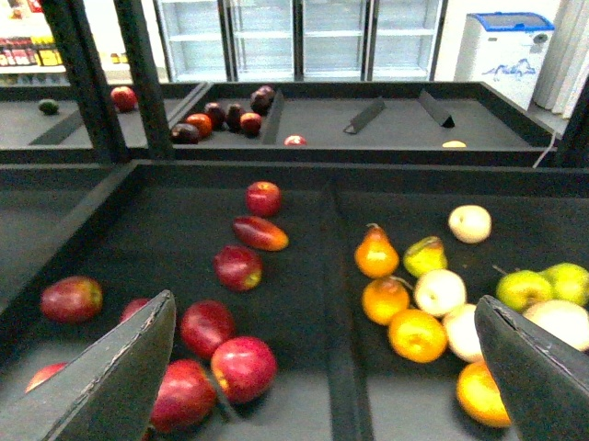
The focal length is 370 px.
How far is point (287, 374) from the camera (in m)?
0.514
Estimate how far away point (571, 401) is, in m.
0.069
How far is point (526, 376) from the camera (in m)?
0.080
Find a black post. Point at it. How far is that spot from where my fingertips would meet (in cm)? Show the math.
Where the fingertips would meet: pixel (323, 306), depth ≈ 10.0 cm
Black post: pixel (66, 17), depth ≈ 77.1 cm
Forward = object depth − fingertip depth = 77.1 − 10.0 = 67.1 cm
Right of the fingertips ≈ -49.3 cm
Down from the fingertips ≈ -46.3 cm
Distance = √(forward² + right² + down²) = √(67.1² + (-49.3)² + (-46.3)²) = 95.3 cm
